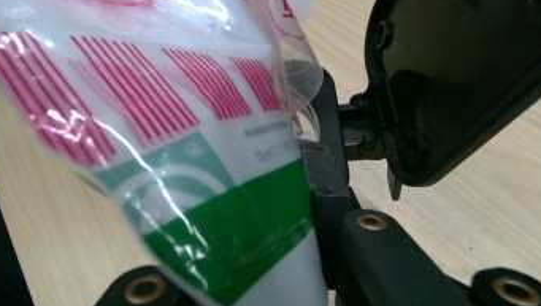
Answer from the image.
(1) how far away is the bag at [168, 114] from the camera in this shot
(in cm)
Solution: Approximately 5.5 cm
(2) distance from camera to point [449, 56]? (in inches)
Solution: Approximately 3.5 in
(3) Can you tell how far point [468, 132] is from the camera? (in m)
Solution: Approximately 0.079 m
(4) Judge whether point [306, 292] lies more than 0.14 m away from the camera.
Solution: Nope
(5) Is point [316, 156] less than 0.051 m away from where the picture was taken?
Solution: Nope
